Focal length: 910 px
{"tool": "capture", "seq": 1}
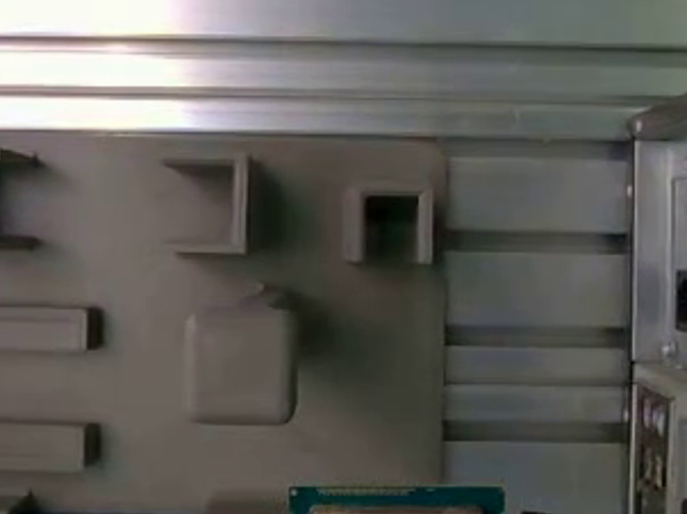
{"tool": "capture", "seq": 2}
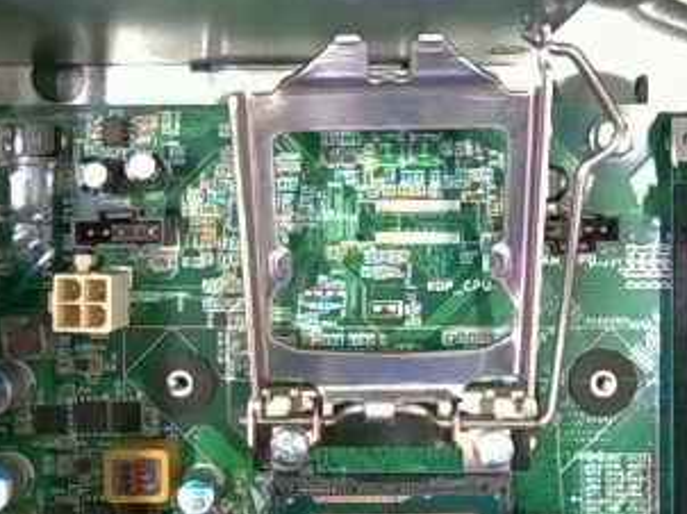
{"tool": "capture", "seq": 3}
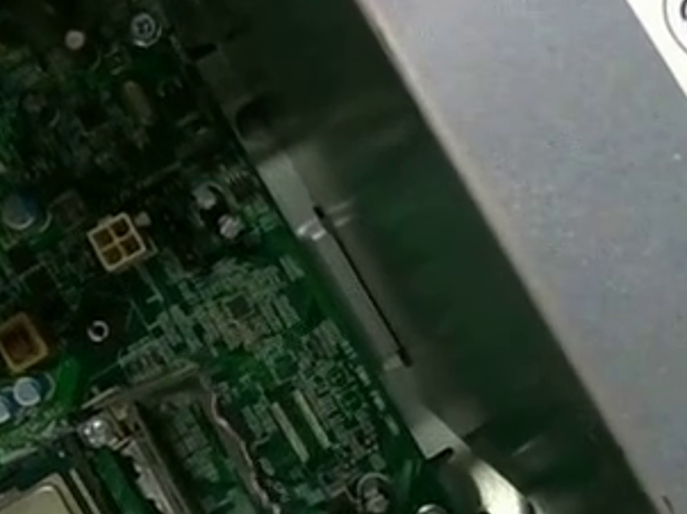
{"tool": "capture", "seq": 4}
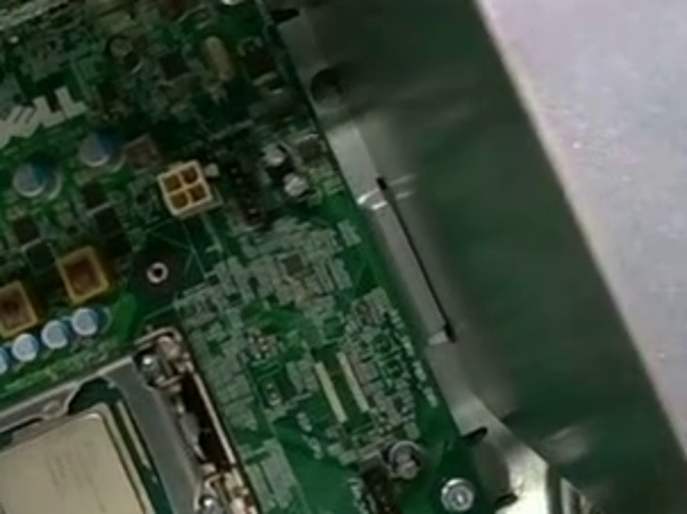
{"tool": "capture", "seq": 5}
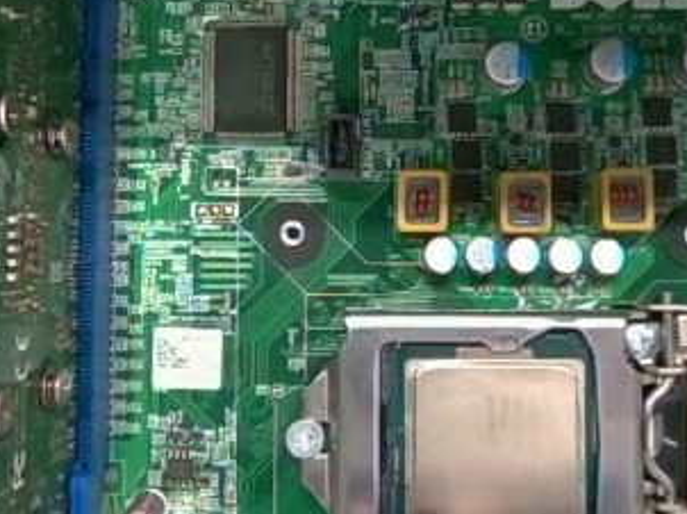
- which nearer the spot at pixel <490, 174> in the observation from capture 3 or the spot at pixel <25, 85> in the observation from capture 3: the spot at pixel <490, 174> in the observation from capture 3
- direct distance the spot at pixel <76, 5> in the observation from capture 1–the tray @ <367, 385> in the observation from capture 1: 20.3 centimetres
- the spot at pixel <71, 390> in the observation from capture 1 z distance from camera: 37.6 centimetres
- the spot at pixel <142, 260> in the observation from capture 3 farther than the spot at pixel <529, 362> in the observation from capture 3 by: 12.2 centimetres
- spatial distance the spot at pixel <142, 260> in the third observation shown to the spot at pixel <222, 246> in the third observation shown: 1.8 centimetres
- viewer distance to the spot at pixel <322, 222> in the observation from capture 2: 16.0 centimetres
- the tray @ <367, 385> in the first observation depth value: 37.6 centimetres
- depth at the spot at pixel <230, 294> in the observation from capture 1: 37.5 centimetres
